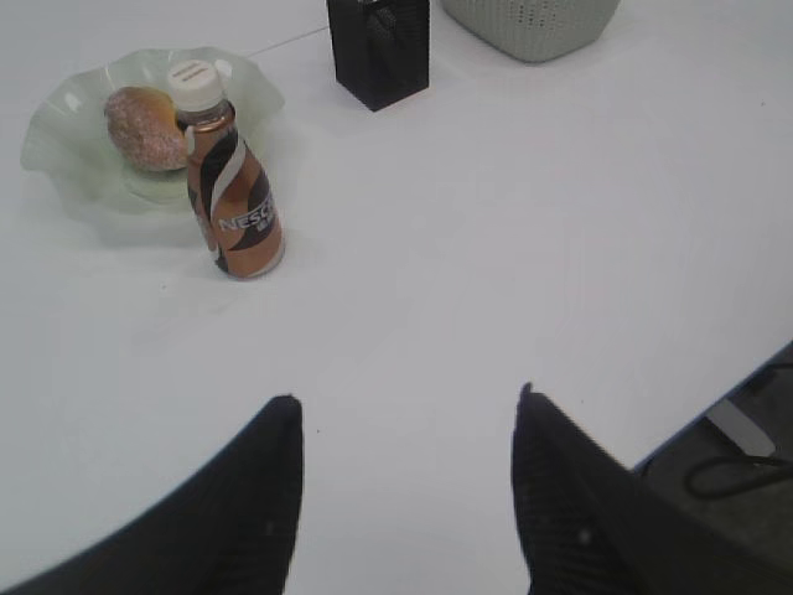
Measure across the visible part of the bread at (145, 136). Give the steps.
True size ~ 7.3 cm
Opposite edges: (145, 87), (145, 170)
Size in pixels = 170 - 87 = 83 px
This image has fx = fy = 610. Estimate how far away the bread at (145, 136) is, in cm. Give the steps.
Depth = focal length * true size / size in pixels = 610 * 7.3 / 83 = 53.7 cm
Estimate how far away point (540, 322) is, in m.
0.444
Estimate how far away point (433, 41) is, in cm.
68.4
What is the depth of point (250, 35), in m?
0.706
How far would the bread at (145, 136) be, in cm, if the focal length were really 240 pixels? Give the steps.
Depth = focal length * true size / size in pixels = 240 * 7.3 / 83 = 21.1 cm
